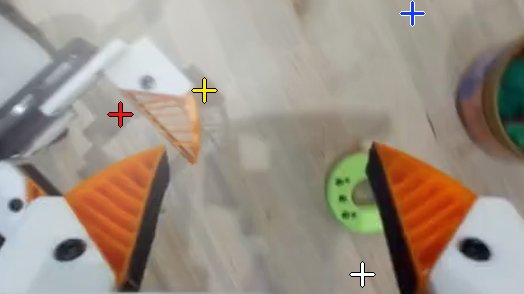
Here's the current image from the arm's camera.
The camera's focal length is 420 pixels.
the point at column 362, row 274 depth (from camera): 49.6 cm.
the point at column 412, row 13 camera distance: 46.7 cm.
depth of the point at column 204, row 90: 47.6 cm.
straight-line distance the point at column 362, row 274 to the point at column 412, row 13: 30.5 cm.
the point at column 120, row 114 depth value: 47.9 cm.
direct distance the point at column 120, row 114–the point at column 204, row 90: 10.0 cm.
